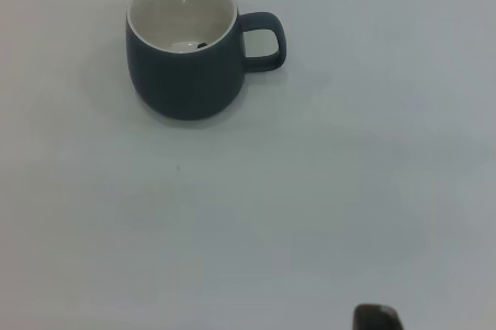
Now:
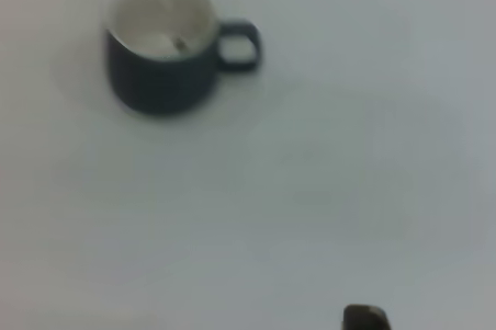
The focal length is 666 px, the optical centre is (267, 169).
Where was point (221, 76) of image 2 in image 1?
[246, 75]
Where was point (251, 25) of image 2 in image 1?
[274, 17]
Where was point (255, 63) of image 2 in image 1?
[279, 59]
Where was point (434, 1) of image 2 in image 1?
out of view
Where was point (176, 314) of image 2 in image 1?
[217, 314]
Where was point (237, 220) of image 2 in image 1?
[273, 216]
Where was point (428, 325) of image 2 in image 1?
[484, 310]
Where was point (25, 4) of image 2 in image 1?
[47, 22]
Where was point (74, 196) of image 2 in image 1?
[105, 203]
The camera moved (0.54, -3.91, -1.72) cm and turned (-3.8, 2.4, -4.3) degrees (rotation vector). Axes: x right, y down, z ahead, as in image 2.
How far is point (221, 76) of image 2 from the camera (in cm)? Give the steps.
In image 1: (246, 75)
Lens distortion: small
Corrected for the turn = (246, 75) rotated by (3.8, -2.4, 4.3) degrees = (227, 27)
Disparity in y = 27 - 76 = -49 px
Pixels from centre = 27 - 169 = -142 px
Depth = (focal length * move down - pixels from centre * move ahead) / disparity = (666 * (-3.91) - (-142) * (-1.72)) / (-49) = (-2604.06 - 244.24) / (-49) = -2848.3 / (-49) = 58.1 cm
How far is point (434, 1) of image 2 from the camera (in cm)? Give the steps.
In image 1: out of view, so can't triangulate
Depth by eye ~ 65.1 cm
